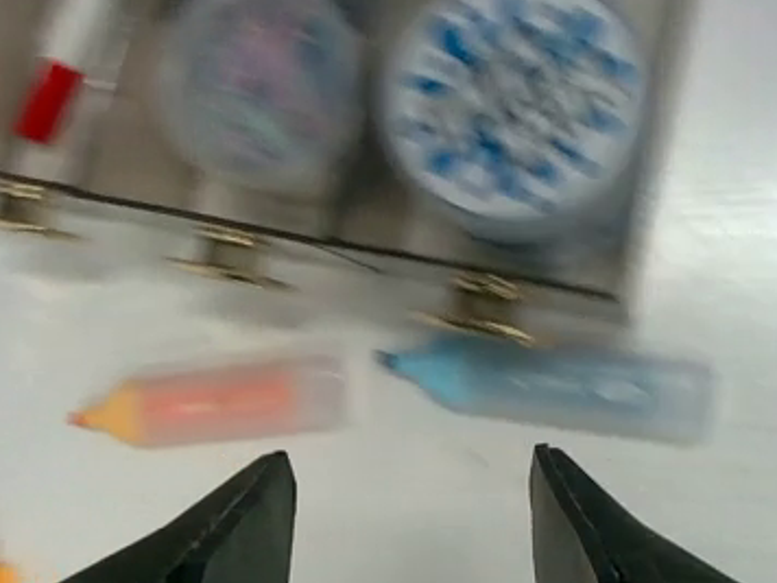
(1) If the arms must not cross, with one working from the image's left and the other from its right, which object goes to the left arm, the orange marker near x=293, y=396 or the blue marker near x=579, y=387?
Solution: the orange marker
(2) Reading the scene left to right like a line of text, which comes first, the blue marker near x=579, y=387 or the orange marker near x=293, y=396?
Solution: the orange marker
